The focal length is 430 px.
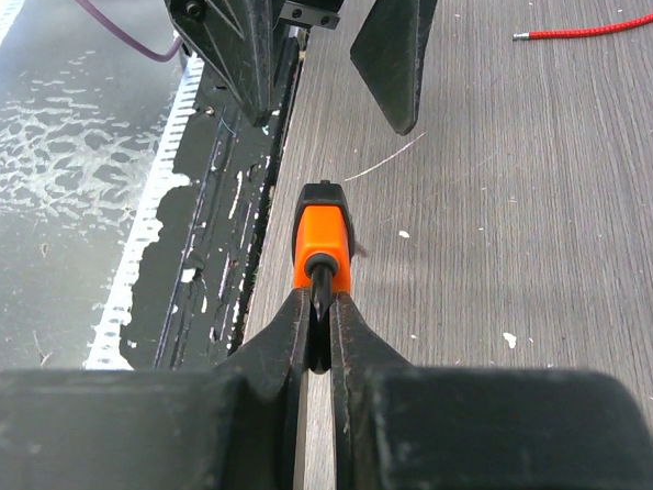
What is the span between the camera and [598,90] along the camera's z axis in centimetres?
34.2

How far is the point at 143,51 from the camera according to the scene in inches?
19.88

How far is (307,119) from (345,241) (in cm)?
28.7

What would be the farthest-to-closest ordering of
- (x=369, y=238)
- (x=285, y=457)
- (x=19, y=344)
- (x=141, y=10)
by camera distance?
(x=141, y=10) → (x=19, y=344) → (x=369, y=238) → (x=285, y=457)

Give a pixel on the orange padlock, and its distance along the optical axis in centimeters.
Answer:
(321, 243), 14.1 centimeters

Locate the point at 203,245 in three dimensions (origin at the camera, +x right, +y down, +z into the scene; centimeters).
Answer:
(-10.7, 0.0, 37.6)

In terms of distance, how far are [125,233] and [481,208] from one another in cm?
31.6

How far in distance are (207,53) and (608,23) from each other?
0.353 meters

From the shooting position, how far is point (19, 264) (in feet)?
1.383

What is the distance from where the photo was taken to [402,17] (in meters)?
0.228

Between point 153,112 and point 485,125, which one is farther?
point 153,112

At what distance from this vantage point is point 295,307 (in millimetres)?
125

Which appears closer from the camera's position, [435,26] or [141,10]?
[435,26]

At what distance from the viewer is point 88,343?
0.362m

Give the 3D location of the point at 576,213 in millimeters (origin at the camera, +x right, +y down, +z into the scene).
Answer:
(179, -22, 306)

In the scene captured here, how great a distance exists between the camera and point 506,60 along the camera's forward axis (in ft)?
1.240

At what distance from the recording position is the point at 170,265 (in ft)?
1.229

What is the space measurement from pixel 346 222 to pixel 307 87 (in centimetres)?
30.5
